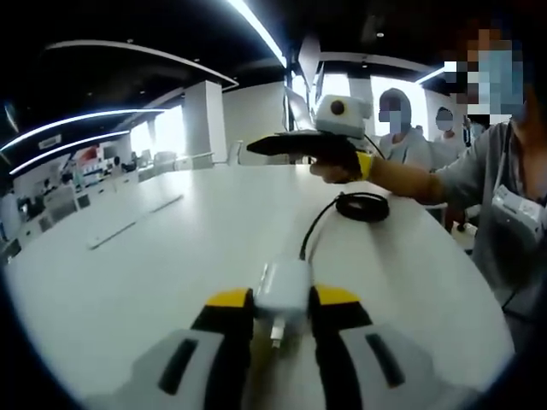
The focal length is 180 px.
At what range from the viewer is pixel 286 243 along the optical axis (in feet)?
0.71

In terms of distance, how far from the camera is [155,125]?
4.73m

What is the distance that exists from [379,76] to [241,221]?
5197 mm

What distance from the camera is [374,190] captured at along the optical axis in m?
0.38

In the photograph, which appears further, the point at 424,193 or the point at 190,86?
the point at 190,86

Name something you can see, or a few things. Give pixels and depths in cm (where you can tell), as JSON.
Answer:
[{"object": "black Type-C cable", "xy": [311, 229]}, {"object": "white pillar", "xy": [204, 120], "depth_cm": 388.8}, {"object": "white table", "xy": [127, 281]}, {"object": "white charger adapter", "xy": [282, 289], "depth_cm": 9.5}, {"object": "coil", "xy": [361, 207], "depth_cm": 26.2}]

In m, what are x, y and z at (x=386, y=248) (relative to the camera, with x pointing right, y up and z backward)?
(0.130, -0.051, -0.182)

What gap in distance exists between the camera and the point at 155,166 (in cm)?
221.0

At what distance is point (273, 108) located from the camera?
4.44 m

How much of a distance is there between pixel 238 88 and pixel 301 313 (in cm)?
569.7

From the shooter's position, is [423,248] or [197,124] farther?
[197,124]

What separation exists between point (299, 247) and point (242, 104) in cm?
535.7

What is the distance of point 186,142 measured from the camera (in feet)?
13.94

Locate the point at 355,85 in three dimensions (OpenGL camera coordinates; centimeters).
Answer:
(200.9, 309.7, -361.2)

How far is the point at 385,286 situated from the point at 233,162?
3.35m

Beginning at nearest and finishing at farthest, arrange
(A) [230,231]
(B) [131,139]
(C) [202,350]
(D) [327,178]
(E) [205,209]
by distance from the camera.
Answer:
(C) [202,350]
(A) [230,231]
(D) [327,178]
(E) [205,209]
(B) [131,139]

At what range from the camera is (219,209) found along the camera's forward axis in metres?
0.34

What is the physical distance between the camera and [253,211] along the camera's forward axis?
320 mm
